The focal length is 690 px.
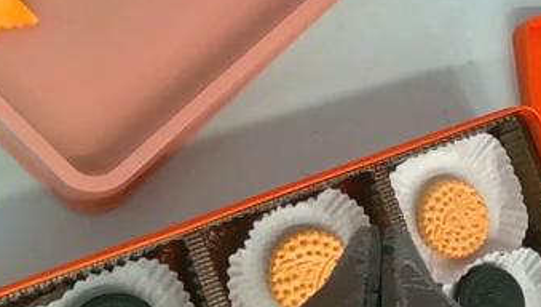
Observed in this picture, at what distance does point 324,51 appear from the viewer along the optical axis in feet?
1.384

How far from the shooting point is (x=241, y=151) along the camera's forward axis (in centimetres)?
39.7

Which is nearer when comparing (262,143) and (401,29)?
(262,143)

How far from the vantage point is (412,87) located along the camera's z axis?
1.423 ft

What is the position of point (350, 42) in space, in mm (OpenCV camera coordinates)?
(51, -69, 427)

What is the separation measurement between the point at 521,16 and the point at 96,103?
0.291m

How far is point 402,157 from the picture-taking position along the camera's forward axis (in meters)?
0.384

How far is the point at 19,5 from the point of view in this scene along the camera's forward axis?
1.166 ft

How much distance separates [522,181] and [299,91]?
148mm

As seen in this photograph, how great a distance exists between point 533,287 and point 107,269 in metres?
0.249

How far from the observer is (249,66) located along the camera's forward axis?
1.212ft

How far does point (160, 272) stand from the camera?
0.353 meters

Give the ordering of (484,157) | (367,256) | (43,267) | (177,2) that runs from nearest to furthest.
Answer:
(367,256) → (43,267) → (177,2) → (484,157)

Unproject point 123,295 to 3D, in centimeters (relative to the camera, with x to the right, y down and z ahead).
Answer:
(-6.9, 6.9, 35.1)

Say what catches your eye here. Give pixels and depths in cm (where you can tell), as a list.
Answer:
- orange cookie (455, 216): 40.6 cm
- box (238, 203)

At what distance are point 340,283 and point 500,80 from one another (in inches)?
14.99

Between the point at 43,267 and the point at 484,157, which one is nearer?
the point at 43,267

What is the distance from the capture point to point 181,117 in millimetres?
354
